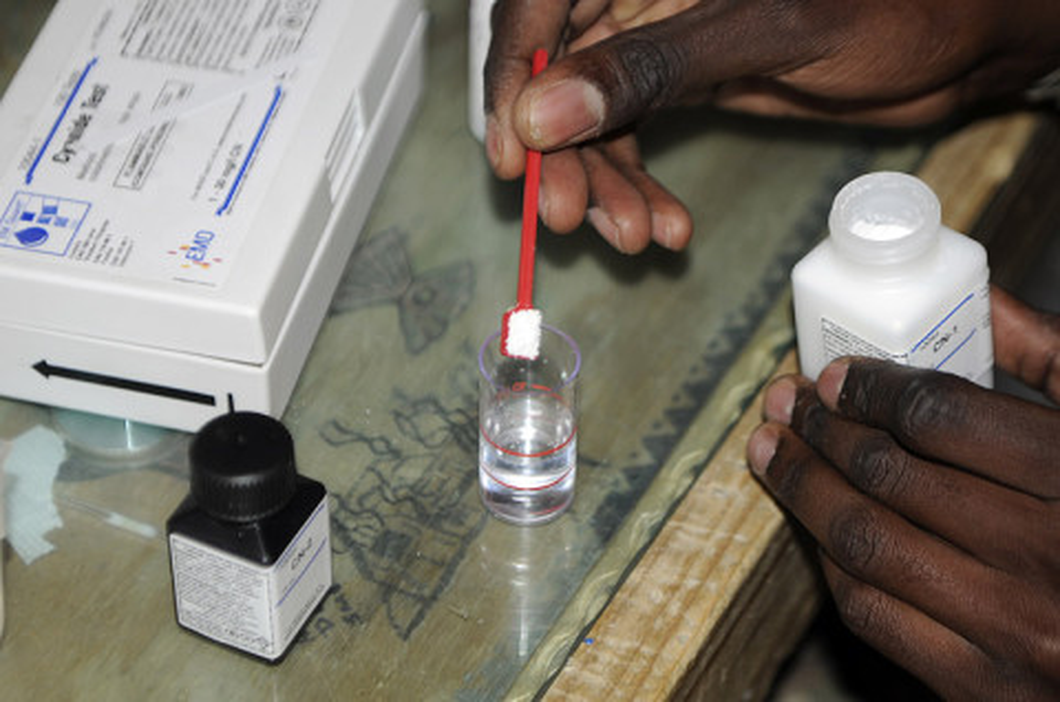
* **the glass cup span:** 5 cm
* **the black bottle cap at <244, 466> measured width:** 2 cm
* **the glass cup grip opening:** 2 cm
* **point-to-point distance the glass cup at <528, 429>–the black bottle cap at <244, 466>:** 10 cm
